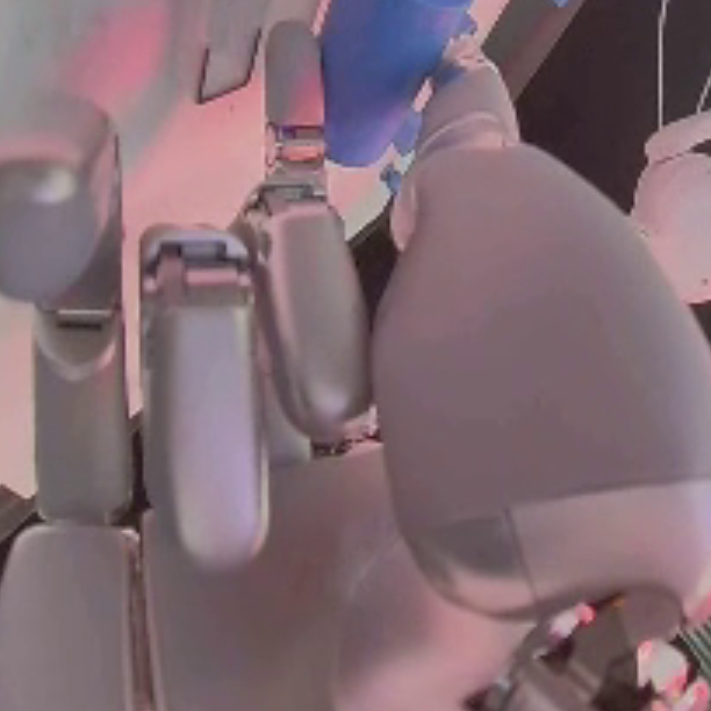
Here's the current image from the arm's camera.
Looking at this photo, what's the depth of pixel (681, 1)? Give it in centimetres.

Approximately 47.2 centimetres.

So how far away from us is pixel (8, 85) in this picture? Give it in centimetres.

Estimated at 7.8 centimetres.

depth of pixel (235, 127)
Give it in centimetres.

Close to 15.9 centimetres.

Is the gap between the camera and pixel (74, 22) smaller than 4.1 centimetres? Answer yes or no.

no

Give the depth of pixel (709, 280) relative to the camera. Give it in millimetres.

Looks like 264 millimetres.

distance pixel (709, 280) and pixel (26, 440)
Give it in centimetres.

I'd say 42.6 centimetres.

